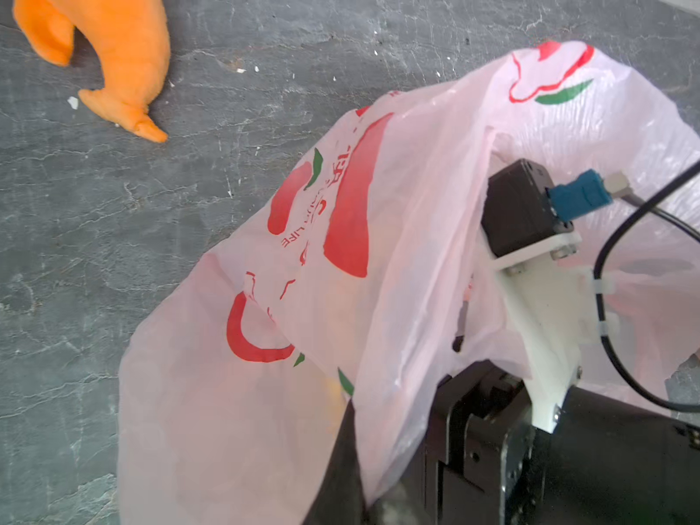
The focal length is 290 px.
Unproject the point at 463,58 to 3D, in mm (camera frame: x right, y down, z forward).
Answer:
(133, -221, 324)

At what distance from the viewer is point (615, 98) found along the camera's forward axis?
0.408ft

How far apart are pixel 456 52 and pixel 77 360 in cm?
43.7

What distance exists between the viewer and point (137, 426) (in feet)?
0.683

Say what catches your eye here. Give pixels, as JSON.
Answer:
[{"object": "plastic bag", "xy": [266, 409]}]

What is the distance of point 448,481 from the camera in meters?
0.104

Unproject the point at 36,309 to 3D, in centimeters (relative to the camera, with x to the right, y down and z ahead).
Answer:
(-21.5, 3.0, 21.8)

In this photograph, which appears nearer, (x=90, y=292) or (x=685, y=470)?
(x=685, y=470)

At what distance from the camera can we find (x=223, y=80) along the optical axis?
267mm

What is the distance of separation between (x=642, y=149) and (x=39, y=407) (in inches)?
14.87

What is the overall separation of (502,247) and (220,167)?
0.232 metres

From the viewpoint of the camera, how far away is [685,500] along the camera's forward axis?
80 mm

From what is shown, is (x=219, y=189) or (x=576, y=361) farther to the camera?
(x=219, y=189)

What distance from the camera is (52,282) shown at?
222 mm

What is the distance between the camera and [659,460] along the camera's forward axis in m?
0.086

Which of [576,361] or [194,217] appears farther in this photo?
[194,217]

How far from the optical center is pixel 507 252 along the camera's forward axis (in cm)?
11.5

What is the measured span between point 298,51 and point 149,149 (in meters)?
0.161
